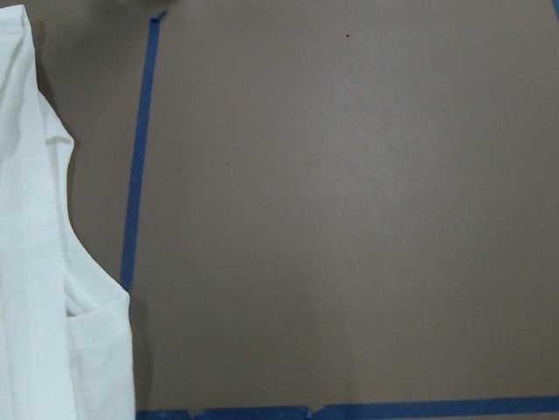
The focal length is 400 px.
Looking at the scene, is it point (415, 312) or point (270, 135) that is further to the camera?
point (270, 135)

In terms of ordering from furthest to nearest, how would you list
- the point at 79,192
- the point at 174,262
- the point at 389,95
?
the point at 389,95 > the point at 79,192 > the point at 174,262

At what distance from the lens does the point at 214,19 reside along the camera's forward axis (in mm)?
395

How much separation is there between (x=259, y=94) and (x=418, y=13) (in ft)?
0.604

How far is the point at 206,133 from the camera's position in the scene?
34.4 centimetres

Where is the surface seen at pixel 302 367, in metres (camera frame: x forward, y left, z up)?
(0.271, -0.015, -0.106)

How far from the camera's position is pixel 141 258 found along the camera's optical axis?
0.990 ft

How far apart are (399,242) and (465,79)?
17.5 centimetres

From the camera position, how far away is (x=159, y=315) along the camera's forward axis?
0.934 feet

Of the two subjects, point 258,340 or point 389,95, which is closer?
point 258,340

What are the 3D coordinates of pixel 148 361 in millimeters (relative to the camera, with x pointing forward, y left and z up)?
(272, 89, -103)

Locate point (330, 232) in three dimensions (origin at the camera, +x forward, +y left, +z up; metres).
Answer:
(0.309, -0.038, -0.018)

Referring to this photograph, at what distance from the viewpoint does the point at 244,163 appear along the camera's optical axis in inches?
13.10

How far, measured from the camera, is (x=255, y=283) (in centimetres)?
29.4

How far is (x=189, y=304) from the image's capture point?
0.287 m

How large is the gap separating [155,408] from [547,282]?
0.288m

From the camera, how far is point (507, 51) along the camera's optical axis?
1.250ft

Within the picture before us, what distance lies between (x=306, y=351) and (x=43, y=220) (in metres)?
0.222

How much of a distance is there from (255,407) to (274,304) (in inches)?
2.62

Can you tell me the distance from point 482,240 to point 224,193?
203 mm

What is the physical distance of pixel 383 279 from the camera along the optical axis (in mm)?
295

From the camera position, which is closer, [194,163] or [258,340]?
[258,340]

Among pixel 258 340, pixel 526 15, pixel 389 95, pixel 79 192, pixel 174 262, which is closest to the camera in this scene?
pixel 258 340
